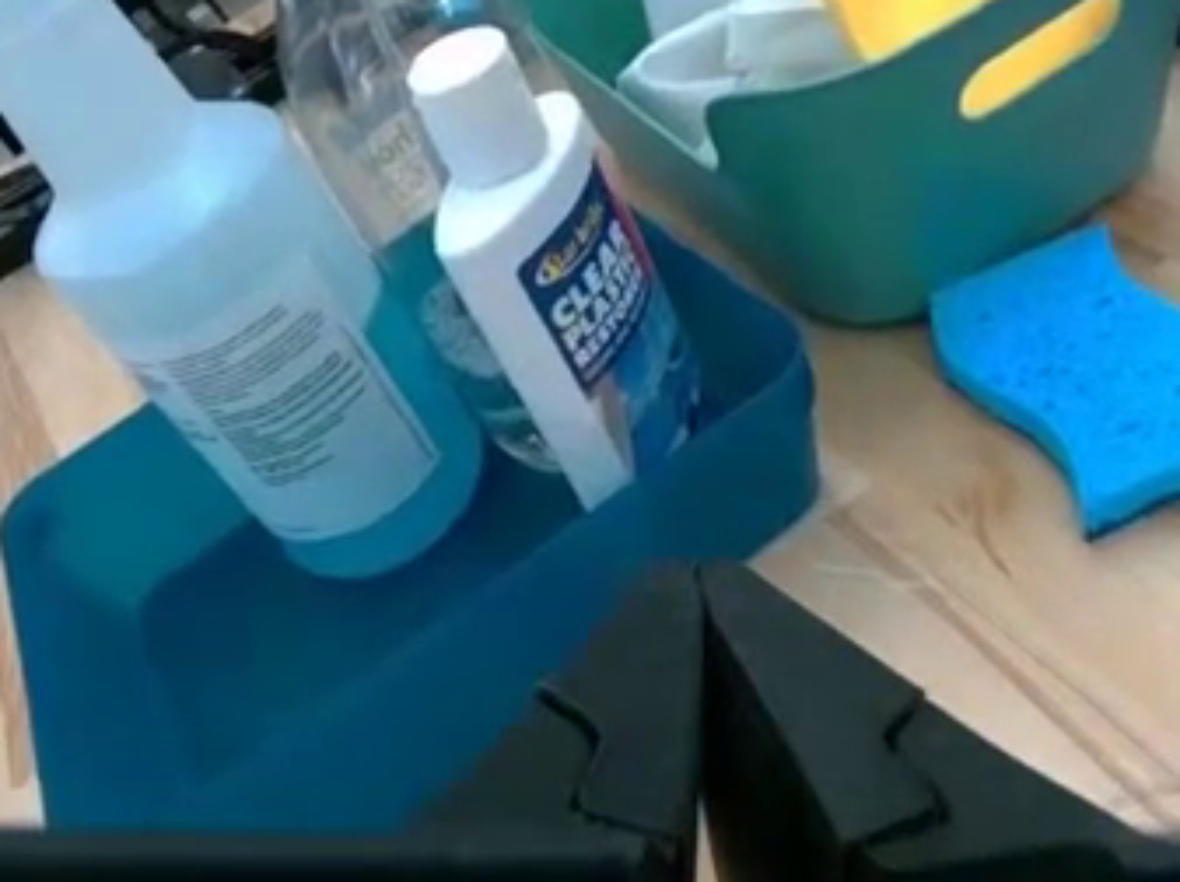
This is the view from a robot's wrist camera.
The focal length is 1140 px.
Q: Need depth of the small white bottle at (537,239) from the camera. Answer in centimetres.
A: About 28.3 centimetres.
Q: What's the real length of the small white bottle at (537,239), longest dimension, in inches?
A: About 5.2 inches.
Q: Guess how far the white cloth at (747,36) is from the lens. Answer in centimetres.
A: About 42.8 centimetres.
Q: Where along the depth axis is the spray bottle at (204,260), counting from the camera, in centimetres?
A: About 32.4 centimetres.
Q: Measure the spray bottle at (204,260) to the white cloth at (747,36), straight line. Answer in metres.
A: About 0.221 metres.
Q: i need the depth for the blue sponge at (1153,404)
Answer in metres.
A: About 0.335 metres.
